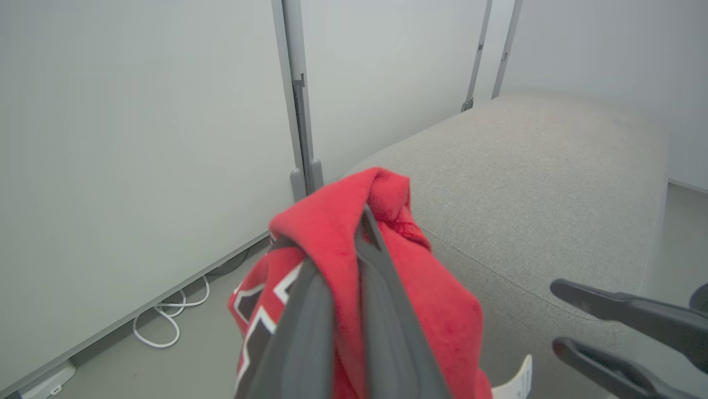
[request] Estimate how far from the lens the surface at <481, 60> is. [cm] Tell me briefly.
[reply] 135.9 centimetres or so.
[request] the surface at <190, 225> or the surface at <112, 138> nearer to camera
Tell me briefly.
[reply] The surface at <112, 138>, it seems.
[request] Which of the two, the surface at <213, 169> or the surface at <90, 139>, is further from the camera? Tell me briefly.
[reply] Farther: the surface at <213, 169>
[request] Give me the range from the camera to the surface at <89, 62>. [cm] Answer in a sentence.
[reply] That's 41.3 centimetres.
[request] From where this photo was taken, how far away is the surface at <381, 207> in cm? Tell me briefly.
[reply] Around 10.0 centimetres.
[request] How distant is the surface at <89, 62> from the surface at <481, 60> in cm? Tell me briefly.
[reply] 150.3 centimetres
